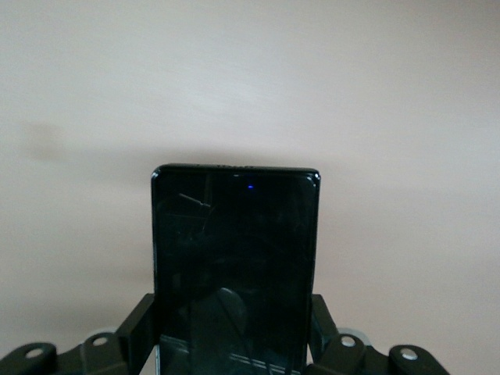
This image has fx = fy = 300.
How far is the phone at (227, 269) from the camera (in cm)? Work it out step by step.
Physical size ≈ 7.2 cm
Edge pixels: (155, 269), (313, 269)
Size in pixels = 313 − 155 = 158 px
Distance = focal length × physical size ÷ size in pixels = 300 × 7.2 ÷ 158 = 13.7 cm
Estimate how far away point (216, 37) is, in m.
0.24
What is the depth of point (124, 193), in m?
0.26
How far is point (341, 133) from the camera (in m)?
0.26
